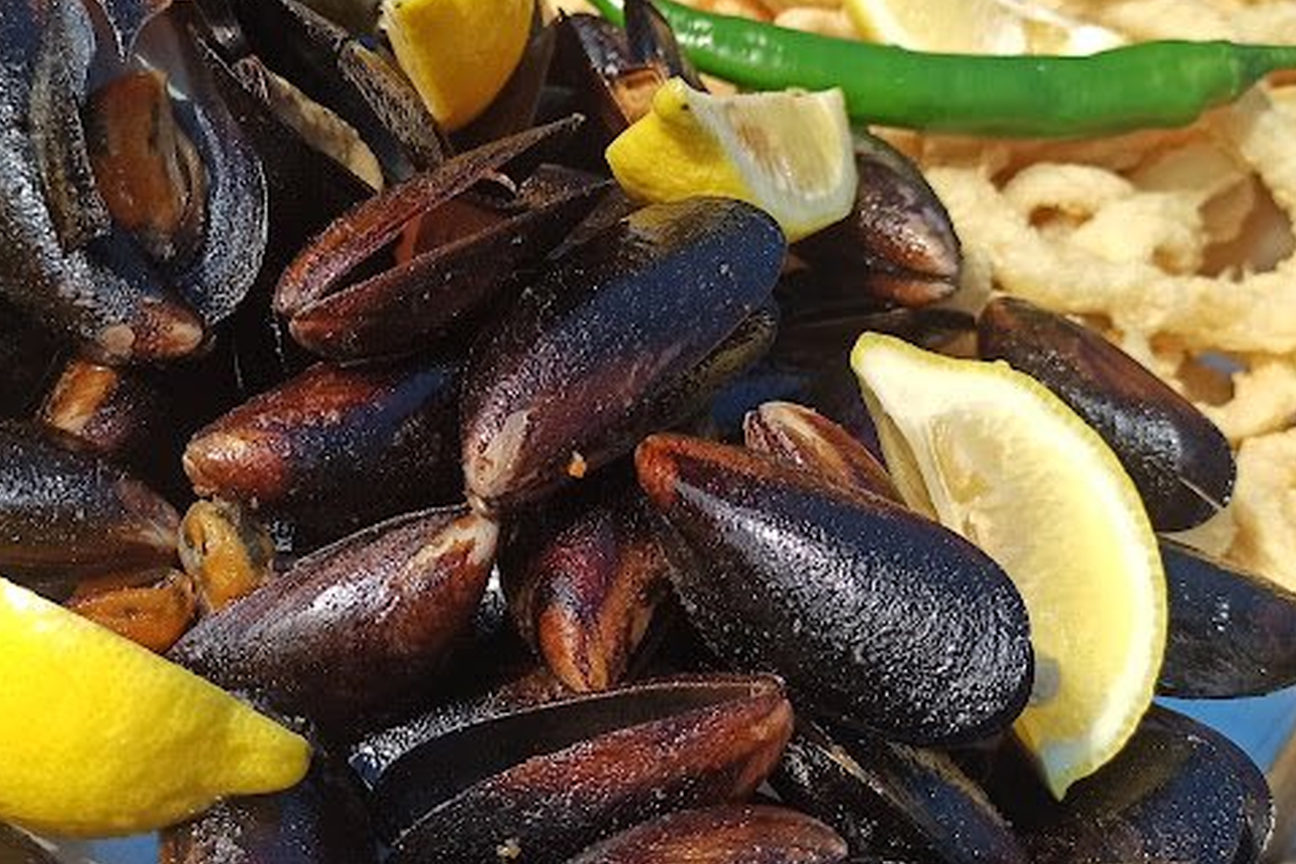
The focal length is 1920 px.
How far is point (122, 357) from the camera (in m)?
0.34
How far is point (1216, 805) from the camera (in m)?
0.33
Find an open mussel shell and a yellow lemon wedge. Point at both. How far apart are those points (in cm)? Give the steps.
Open mussel shell: pixel (565, 784), depth ≈ 29.3 cm
Yellow lemon wedge: pixel (36, 697), depth ≈ 28.6 cm
Offset across the image ≈ 8.0 cm
Depth offset = 29.3 − 28.6 = 0.7 cm
Distance = √(offset across the image² + depth offset²) = √(8.0² + 0.7²) = 8.0 cm
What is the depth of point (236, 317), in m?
0.36
